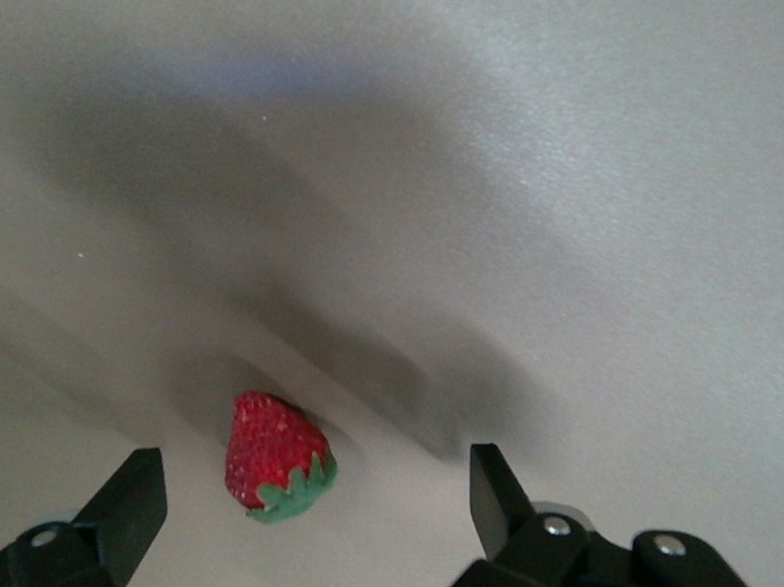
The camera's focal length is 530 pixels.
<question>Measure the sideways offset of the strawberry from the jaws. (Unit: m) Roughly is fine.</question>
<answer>left by 0.01 m</answer>
